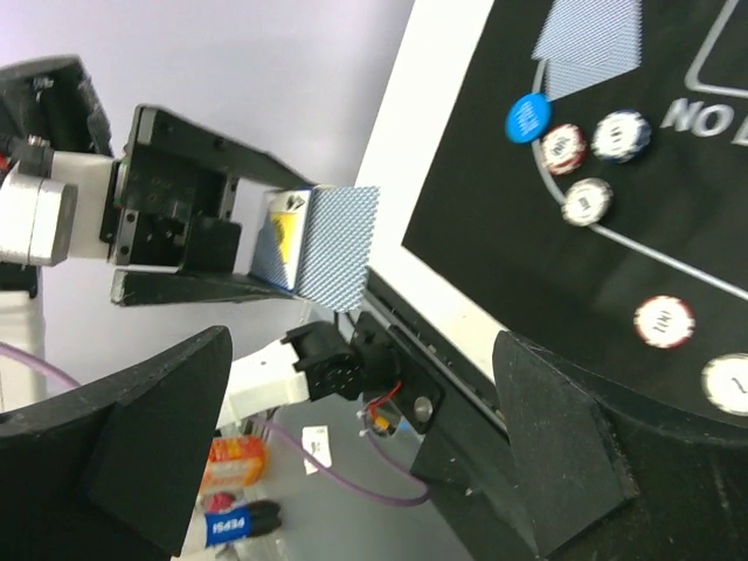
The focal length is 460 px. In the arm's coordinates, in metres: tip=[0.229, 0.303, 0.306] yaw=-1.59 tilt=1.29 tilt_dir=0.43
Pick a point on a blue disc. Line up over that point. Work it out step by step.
Blue disc: pixel (528, 119)
Going straight down, the gripper lands at: (727, 349)
Error right in the picture: about -0.143 m
Error up in the picture: about 0.235 m
Picture right, in the arm's axes = (cos(yaw), sin(yaw)) = (cos(-1.59), sin(-1.59)) = (-0.019, -1.000)
Picture up, in the arm's axes = (-sin(yaw), cos(yaw)) = (1.000, -0.019)
Move = error right * picture right + error up * picture up = -0.143 * (-0.019, -1.000) + 0.235 * (1.000, -0.019) = (0.238, 0.139) m
Target = tip + move = (0.229, 0.303) + (0.238, 0.139) = (0.467, 0.442) m
Distance to move = sqrt(0.238^2 + 0.139^2) = 0.276 m
Lined up to begin with (within 0.02 m)? 0.276 >= 0.02, so no
